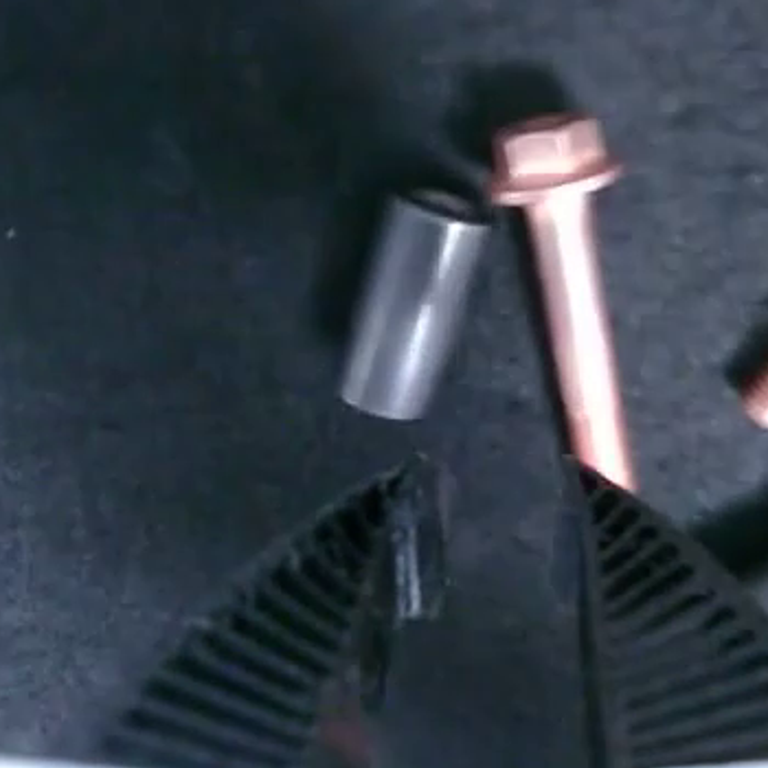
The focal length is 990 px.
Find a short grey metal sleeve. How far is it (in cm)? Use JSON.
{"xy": [435, 229], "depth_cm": 16.6}
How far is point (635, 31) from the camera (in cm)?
16.1
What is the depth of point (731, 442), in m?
0.182
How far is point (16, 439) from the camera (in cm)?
20.0
